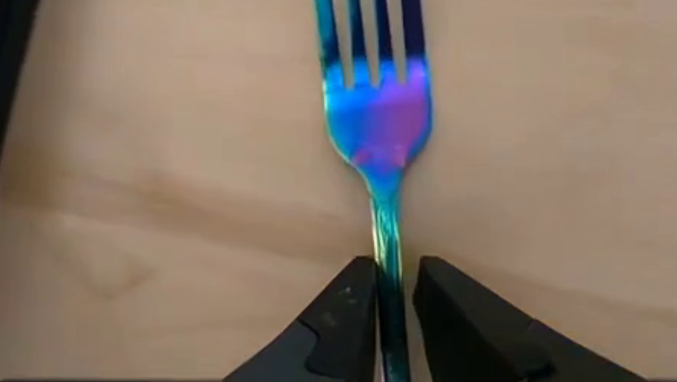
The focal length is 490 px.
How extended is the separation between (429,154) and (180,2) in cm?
6.8

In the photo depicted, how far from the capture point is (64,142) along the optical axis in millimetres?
116

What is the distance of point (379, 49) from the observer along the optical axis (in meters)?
0.105

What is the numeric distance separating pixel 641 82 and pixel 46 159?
13.4cm

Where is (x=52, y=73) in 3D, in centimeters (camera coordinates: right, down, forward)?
(-6.8, -2.8, 11.9)

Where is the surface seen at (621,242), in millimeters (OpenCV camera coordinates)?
(58, 11, 99)

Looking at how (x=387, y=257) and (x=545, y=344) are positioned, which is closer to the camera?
(x=545, y=344)

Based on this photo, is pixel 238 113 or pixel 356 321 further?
pixel 238 113

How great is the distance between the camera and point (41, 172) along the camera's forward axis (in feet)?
0.382

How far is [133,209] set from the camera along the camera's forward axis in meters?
0.113

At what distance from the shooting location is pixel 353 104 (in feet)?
0.341

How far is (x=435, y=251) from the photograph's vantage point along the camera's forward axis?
0.340 ft

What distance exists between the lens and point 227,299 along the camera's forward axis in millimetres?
108

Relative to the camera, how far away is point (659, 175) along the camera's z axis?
3.92 inches

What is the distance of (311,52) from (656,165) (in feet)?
0.253

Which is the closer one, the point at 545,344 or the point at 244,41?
the point at 545,344

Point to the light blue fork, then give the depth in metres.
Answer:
[378,101], 0.104 metres
